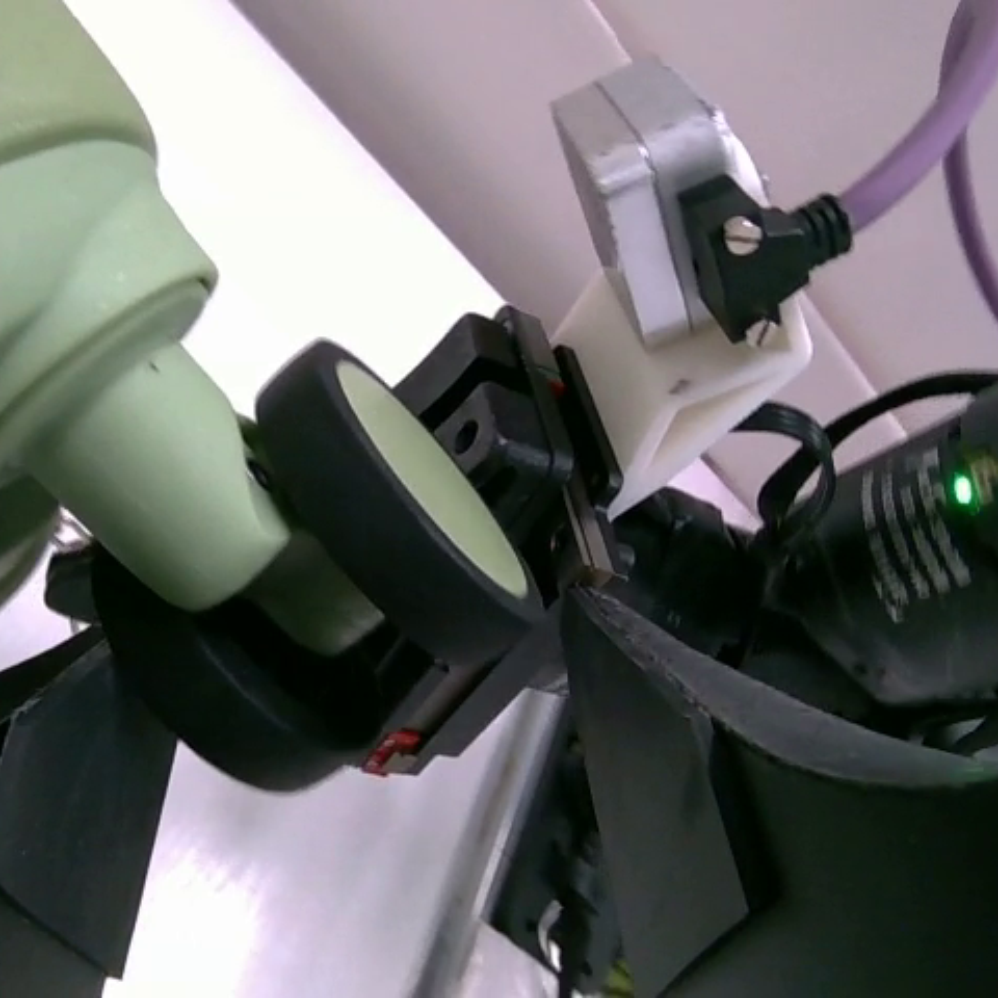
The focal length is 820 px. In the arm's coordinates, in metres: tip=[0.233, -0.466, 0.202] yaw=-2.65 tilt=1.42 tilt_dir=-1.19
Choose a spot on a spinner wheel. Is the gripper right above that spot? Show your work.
Spinner wheel: pixel (412, 520)
Spot straight below the gripper: (63, 764)
Gap right in the picture ≈ -0.021 m, after correcting for the viewing angle (in raw pixels, the point is right of the landing spot)
Gap up in the picture ≈ -0.007 m, after correcting for the viewing angle (in raw pixels, the point is above the landing spot)
Picture right, in the arm's axes = (cos(yaw), sin(yaw)) = (cos(-2.65), sin(-2.65)) = (-0.882, -0.472)
Picture up, in the arm's axes = (-sin(yaw), cos(yaw)) = (0.472, -0.882)
Move = gap right × picture right + gap up × picture up = -0.021 × (-0.882, -0.472) + (-0.007) × (0.472, -0.882) = (0.015, 0.016) m
Target = tip + move = (0.233, -0.466) + (0.015, 0.016) = (0.248, -0.450) m
Length of the move = √(0.015² + 0.016²) = 0.022 m
Lined up (within 0.02 m)? 0.022 ≥ 0.02, so no
